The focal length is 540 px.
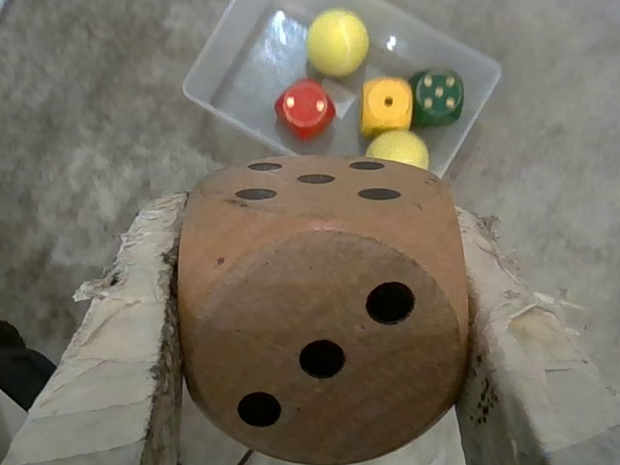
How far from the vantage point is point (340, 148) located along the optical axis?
600 mm

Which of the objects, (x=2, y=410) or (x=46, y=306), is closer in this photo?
(x=2, y=410)

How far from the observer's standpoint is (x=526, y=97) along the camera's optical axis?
61.4 cm

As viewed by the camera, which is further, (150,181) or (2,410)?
(150,181)

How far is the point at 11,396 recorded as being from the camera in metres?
0.341

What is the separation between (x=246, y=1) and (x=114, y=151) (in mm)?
221

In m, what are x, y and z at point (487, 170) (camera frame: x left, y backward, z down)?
(-0.192, -0.608, -0.067)

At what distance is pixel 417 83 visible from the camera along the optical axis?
21.81 inches

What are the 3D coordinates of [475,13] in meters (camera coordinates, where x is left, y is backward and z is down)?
(-0.181, -0.616, -0.241)

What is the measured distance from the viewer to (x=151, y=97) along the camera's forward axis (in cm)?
59.7

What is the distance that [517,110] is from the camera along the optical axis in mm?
613

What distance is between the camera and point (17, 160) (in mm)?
589

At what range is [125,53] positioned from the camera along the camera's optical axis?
1.965 ft

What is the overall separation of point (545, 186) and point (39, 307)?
1.894ft

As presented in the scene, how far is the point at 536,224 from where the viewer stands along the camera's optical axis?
1.994ft

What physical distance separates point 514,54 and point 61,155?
1.694 ft

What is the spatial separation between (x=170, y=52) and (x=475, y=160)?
1.180 feet

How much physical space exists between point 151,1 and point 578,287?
1.872 feet

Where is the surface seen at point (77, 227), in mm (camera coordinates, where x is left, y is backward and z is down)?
(263, -588, -6)

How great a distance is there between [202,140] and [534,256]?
0.385 meters
